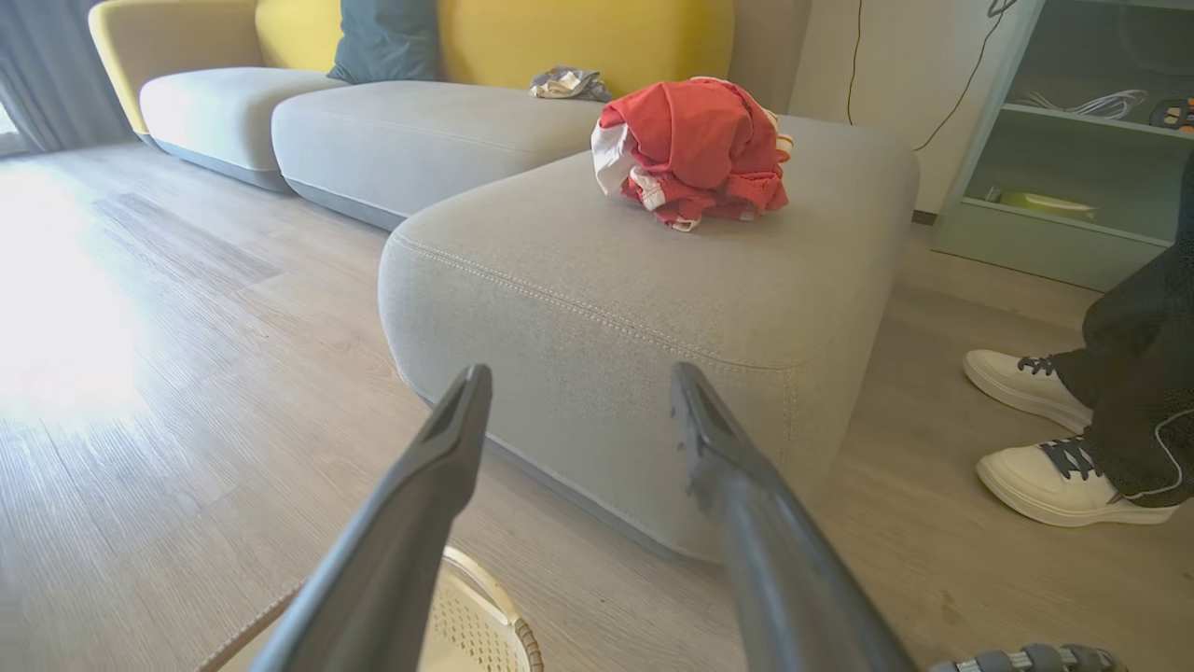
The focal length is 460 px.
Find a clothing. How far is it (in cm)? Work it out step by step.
Pixel: (695, 149)
Endpoints: (681, 81), (703, 215)
Apparent size = √((703 - 681)² + (215 - 81)²) = 136 px
Physical size ≈ 13.7 cm
Depth = focal length · physical size / apparent size = 460 · 13.7 / 136 = 46.3 cm
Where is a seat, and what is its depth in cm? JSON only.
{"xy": [607, 279], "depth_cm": 43.1}
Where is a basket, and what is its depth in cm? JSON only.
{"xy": [477, 626], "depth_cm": 41.6}
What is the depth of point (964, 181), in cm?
122.5
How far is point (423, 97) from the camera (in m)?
1.204
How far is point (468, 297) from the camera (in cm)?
49.0
